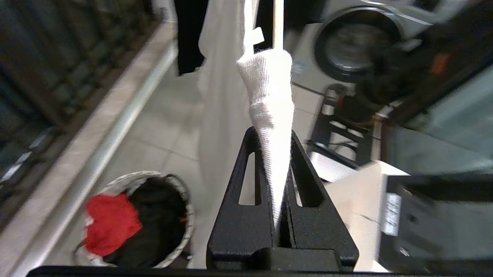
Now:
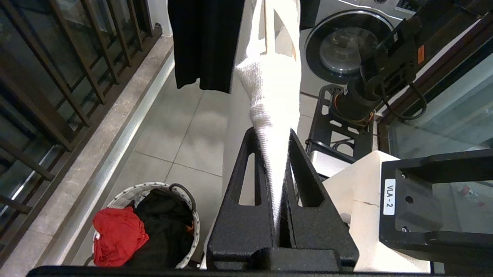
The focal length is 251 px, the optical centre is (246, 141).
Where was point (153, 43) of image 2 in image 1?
[156, 28]
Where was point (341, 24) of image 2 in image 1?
[352, 20]
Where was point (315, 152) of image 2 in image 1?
[315, 154]
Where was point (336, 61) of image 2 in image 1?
[342, 58]
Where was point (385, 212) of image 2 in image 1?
[387, 231]
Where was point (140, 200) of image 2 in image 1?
[134, 188]
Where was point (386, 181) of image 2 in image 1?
[390, 196]
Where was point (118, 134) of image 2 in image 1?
[115, 120]
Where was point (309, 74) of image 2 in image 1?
[315, 71]
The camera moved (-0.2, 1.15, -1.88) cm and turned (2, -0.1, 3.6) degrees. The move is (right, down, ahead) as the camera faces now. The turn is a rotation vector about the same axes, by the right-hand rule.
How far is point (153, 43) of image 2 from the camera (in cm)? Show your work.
Same point in image 1: (156, 28)
Lens distortion: small
Without the rotation = (156, 28) rotated by (-2, 0.1, -3.6) degrees = (151, 44)
Parallax in x = 151 - 153 = -2 px, too small to triangulate
Depth ≈ 139.3 cm
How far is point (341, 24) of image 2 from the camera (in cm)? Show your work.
Same point in image 1: (352, 20)
Lens distortion: small
Without the rotation = (352, 20) rotated by (-2, 0.1, -3.6) degrees = (343, 24)
Parallax in x = 343 - 341 = 2 px, too small to triangulate
Depth ≈ 126.5 cm
